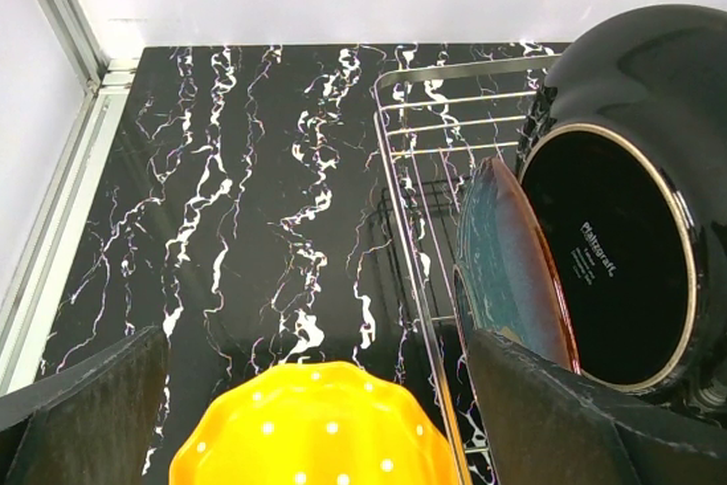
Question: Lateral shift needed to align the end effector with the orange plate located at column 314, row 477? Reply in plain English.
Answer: The left-right offset of the orange plate located at column 314, row 477 with respect to the end effector is 0.8 cm left.

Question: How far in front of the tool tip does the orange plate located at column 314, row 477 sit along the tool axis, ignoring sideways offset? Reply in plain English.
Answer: Along the gripper's pointing direction, the orange plate located at column 314, row 477 lies ahead of the fingertips by 4.4 cm.

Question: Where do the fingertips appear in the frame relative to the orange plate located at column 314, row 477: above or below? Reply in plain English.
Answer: The fingertips appear above the orange plate located at column 314, row 477 in the frame.

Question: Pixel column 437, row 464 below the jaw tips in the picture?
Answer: Yes.

